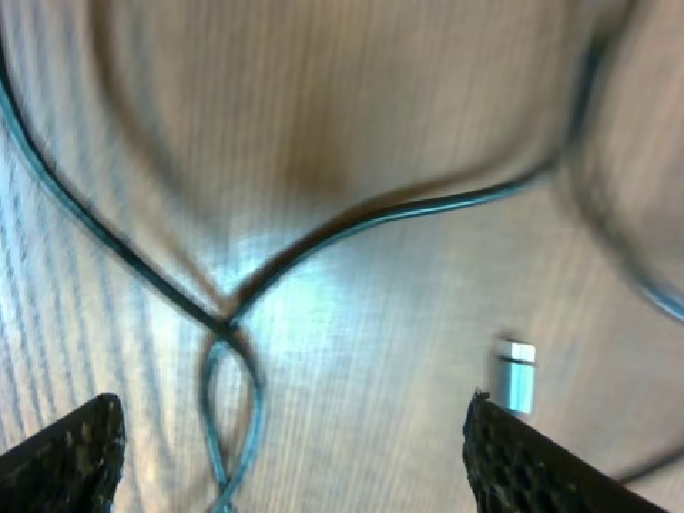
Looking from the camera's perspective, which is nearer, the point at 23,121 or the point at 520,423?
the point at 520,423

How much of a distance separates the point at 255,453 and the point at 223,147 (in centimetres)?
11.4

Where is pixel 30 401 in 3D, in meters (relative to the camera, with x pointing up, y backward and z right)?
(-0.047, -0.140, -0.100)

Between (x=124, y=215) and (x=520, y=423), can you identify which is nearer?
(x=520, y=423)

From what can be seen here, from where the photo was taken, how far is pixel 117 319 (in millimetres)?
138

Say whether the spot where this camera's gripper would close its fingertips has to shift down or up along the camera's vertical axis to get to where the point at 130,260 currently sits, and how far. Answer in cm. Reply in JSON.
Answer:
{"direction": "up", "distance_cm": 3.3}

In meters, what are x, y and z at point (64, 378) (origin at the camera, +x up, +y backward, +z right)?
(-0.039, -0.140, -0.089)

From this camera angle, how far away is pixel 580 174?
0.544 feet

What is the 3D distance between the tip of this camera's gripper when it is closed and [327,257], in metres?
0.065

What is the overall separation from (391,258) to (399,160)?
1.28 inches

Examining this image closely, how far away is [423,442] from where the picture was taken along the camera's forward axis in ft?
0.634

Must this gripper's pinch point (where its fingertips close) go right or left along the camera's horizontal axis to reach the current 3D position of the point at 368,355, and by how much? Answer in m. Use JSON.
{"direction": "right", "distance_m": 0.019}

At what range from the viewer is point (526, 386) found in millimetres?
196

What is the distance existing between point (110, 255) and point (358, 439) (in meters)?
0.116

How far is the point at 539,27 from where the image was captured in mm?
143

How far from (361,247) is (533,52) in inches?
3.10

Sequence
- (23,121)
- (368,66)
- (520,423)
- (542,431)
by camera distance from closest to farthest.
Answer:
(520,423) < (23,121) < (368,66) < (542,431)

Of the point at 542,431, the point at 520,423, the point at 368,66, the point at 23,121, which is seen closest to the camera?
the point at 520,423

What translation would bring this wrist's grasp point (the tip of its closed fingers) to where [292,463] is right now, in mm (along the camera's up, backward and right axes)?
(-47, -84, -10)

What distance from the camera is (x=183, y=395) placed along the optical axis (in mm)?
154

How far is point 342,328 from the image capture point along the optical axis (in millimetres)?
162

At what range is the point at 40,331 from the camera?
0.435 ft

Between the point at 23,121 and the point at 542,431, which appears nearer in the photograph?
the point at 23,121

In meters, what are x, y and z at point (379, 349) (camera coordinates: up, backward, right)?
(-0.034, -0.170, 0.013)

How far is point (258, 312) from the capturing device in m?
0.151

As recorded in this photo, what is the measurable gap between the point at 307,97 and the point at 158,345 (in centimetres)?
9.0
